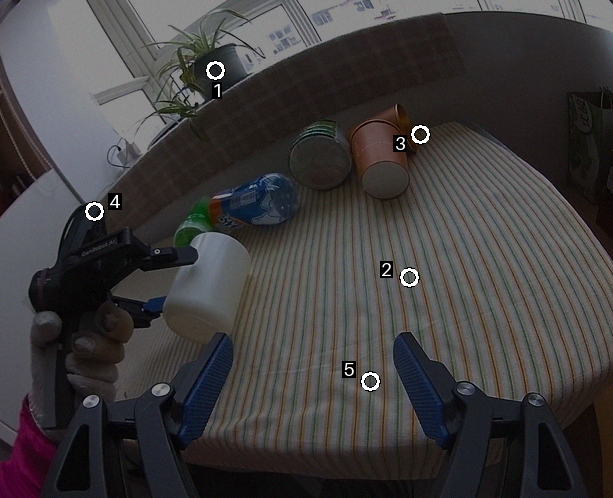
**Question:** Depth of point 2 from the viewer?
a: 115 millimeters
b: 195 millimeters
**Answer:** b: 195 millimeters

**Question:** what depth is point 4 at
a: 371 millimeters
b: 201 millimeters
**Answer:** b: 201 millimeters

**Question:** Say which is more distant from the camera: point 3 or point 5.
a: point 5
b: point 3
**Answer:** b: point 3

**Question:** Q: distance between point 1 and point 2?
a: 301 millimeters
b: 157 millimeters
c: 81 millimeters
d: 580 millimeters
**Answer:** d: 580 millimeters

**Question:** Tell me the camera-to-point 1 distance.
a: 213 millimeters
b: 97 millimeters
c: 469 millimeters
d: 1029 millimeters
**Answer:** c: 469 millimeters

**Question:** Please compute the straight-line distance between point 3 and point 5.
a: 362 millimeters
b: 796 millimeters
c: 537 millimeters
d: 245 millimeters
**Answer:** a: 362 millimeters

